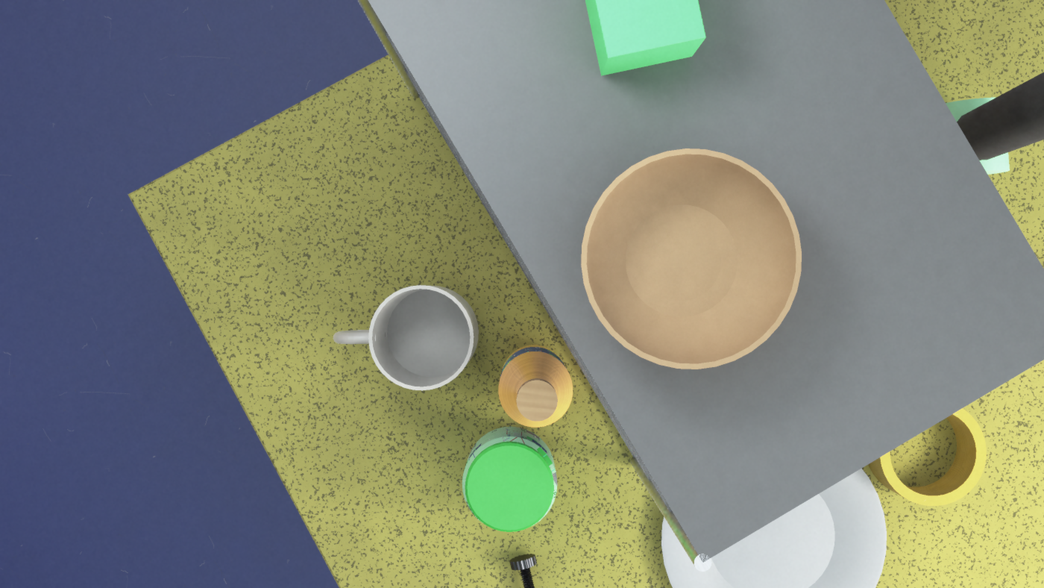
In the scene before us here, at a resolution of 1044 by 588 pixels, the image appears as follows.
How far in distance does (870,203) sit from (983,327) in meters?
0.097

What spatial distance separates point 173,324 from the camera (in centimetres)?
179.9

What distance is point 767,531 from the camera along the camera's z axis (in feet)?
3.633

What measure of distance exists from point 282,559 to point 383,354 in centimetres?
86.1

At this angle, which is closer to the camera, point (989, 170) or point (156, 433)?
point (989, 170)

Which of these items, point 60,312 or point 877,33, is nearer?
point 877,33

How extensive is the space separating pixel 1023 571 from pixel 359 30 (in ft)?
3.857

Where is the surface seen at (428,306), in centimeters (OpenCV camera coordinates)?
(-8.6, 1.1, 110.7)

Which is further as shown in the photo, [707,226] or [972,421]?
[972,421]

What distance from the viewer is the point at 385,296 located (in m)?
1.111

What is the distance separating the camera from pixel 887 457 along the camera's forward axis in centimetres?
106.3

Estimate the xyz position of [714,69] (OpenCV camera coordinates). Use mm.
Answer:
(111, -129, 699)

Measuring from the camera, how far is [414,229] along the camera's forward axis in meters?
1.110

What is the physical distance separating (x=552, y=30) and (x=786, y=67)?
0.449 ft

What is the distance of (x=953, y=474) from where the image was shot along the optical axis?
109.6 centimetres

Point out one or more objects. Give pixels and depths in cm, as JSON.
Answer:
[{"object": "mug", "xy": [419, 336], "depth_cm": 110.7}, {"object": "bowl", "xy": [691, 259], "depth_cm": 69.5}]

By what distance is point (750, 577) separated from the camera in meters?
1.108

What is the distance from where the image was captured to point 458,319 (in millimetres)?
1107
